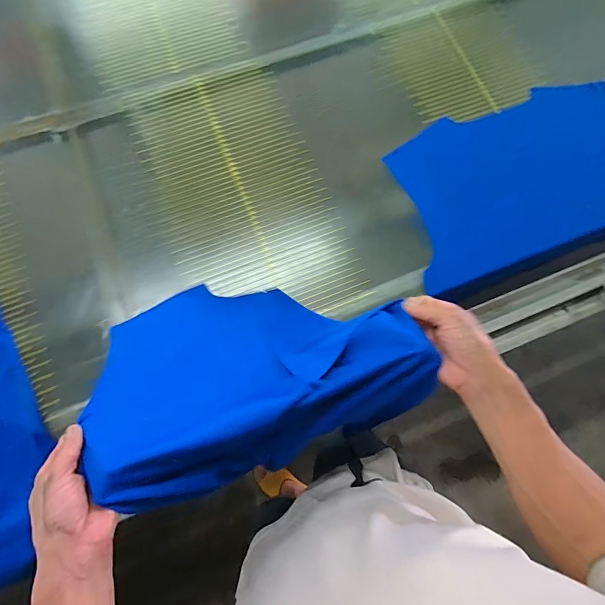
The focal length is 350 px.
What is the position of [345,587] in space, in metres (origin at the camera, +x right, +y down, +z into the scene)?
(0.031, 0.206, 0.251)

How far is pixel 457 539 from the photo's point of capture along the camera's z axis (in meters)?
0.259

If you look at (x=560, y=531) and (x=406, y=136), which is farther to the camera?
(x=406, y=136)

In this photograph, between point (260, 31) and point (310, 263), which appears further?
point (260, 31)

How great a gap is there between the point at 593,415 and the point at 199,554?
1.506 meters

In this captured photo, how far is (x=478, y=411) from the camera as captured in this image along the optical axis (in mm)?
359

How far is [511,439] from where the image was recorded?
0.345 m

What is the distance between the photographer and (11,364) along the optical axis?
514 millimetres

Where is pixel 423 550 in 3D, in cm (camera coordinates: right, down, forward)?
(8.9, 18.1, 25.4)

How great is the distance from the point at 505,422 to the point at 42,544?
1.411 feet

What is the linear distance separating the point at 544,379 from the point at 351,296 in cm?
117.5

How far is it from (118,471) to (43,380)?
260 millimetres

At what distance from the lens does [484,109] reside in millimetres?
651

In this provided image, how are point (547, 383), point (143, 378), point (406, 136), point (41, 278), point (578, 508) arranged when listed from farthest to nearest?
point (547, 383) > point (406, 136) > point (41, 278) > point (143, 378) > point (578, 508)

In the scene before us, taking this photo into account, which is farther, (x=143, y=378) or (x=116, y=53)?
(x=116, y=53)

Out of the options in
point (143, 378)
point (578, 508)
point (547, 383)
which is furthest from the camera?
point (547, 383)

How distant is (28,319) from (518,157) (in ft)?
2.998

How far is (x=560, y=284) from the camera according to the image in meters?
0.572

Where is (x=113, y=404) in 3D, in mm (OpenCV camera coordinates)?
(-217, 117, 400)

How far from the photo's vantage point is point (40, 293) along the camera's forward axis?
20.55 inches

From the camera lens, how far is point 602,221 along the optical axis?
2.201 feet

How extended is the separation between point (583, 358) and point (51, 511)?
1636 millimetres

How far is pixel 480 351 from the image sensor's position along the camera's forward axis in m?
0.340
